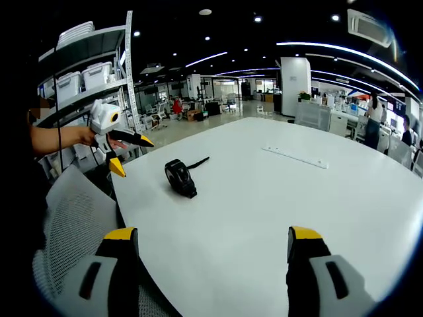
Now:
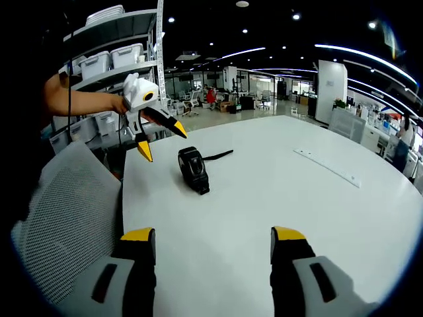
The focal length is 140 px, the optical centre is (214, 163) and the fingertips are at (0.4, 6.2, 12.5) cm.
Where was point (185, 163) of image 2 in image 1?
[173, 174]
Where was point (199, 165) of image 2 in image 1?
[186, 173]
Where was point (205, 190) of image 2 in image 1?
[194, 194]
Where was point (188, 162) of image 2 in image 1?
[176, 173]
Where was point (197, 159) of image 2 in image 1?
[183, 169]
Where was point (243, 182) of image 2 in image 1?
[223, 183]
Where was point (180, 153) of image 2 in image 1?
[167, 166]
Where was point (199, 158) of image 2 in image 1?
[185, 167]
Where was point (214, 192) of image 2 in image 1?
[200, 196]
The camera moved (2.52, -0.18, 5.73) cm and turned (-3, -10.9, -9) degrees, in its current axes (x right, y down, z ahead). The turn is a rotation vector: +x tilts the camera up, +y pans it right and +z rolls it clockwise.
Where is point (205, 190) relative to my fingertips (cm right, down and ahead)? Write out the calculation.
In image 1: (194, 194)
Lens distortion: too large to triangulate
Depth ≈ 30.7 cm
Right of the camera ≈ -1.8 cm
Down from the camera ≈ 6.1 cm
Offset = (right, down, depth) - fingertips = (-1.8, 6.1, 30.7) - (0.4, 6.2, 12.5) = (-2.2, -0.1, 18.2) cm
Between the fingers? no
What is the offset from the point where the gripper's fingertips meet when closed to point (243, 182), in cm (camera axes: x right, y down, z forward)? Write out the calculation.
In image 1: (223, 183)
Lens distortion: small
With the camera's turn undone = (223, 183) rotated by (3, 10.9, 9) degrees = (247, 179)
Parallax in x = 247 - 243 = 4 px, too small to triangulate
Depth ≈ 33.4 cm
Right of the camera ≈ 7.2 cm
Down from the camera ≈ 4.7 cm
Offset = (right, down, depth) - fingertips = (7.2, 4.7, 33.4) - (0.4, 6.2, 12.5) = (6.8, -1.5, 20.9) cm
Between the fingers? no
